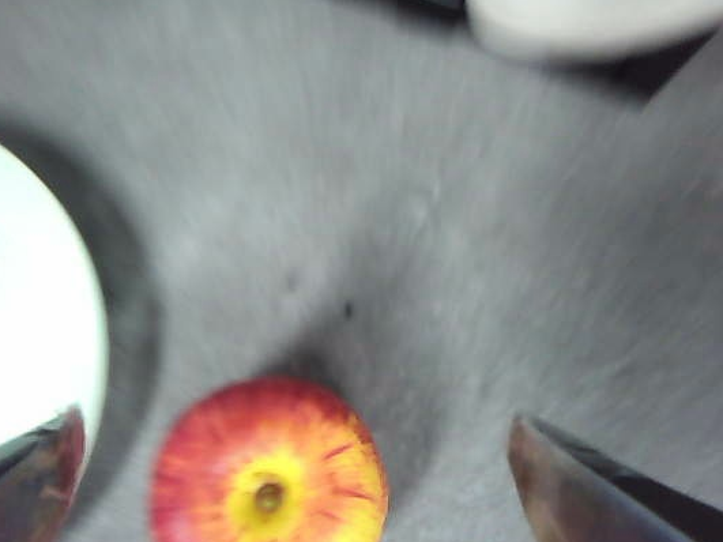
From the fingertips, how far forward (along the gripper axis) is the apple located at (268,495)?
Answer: 26 mm
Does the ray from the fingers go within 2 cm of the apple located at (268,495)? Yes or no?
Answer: No
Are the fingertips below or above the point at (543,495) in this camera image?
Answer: Above
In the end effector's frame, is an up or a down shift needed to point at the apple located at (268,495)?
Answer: Down
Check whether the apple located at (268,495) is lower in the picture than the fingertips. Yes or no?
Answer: Yes
